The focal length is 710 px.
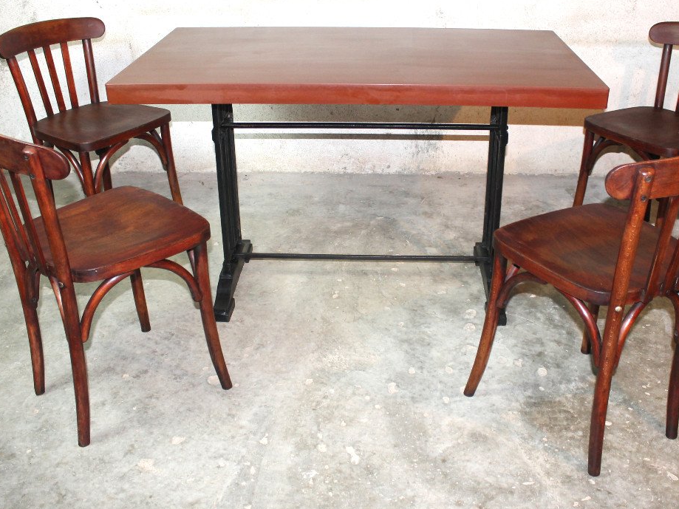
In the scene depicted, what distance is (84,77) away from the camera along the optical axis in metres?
3.74

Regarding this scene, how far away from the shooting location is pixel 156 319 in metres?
2.63

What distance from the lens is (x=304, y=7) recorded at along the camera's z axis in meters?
3.55

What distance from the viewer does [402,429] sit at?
209 cm

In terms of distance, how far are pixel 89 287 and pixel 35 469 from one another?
1014mm

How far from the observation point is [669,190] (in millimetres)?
1512

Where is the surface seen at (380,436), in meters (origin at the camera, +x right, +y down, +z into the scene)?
(0.12, 0.53, 2.06)

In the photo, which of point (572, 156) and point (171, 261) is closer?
point (171, 261)

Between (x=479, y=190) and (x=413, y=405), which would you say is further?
(x=479, y=190)

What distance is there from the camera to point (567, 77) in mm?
2173

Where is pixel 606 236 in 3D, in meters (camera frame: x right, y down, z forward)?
(0.75, -0.05, 2.00)

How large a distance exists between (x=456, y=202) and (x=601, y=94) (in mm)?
1517

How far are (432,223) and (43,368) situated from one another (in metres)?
1.82

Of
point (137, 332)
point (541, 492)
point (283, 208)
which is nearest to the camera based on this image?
point (541, 492)

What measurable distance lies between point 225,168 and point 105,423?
3.29 ft

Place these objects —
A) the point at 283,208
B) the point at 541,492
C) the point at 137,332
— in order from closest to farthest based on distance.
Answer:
the point at 541,492
the point at 137,332
the point at 283,208

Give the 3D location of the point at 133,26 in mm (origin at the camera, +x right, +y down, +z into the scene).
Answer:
(-1058, -1169, 3621)

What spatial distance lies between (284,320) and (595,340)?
116 centimetres

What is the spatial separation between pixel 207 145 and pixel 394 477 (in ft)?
8.01

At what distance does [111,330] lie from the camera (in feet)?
8.42

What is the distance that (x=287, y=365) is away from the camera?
7.76ft

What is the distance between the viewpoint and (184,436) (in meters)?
2.07

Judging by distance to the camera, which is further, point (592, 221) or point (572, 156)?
point (572, 156)
